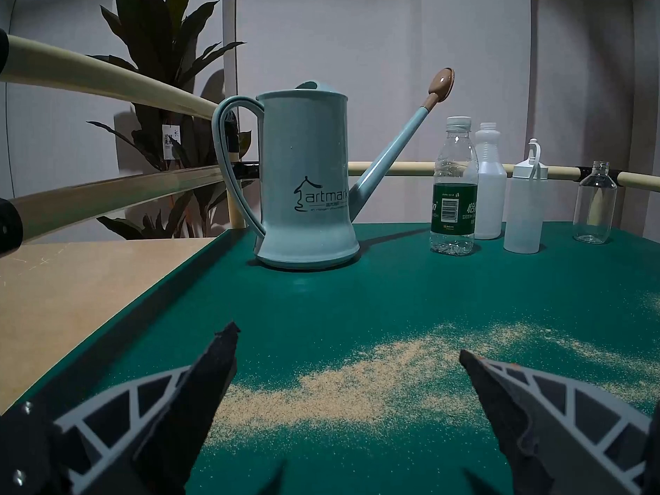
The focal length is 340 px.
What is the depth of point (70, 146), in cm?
142.2
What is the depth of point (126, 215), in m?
1.42
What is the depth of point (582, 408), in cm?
7.3
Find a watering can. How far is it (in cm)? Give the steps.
Location: (310, 205)
Edges: (331, 89), (348, 260)
Size in pixels = sqrt((348 - 331)^2 + (260 - 89)^2) = 172 px
Physical size ≈ 19.9 cm
Distance = focal length * physical size / size in pixels = 340 * 19.9 / 172 = 39.3 cm
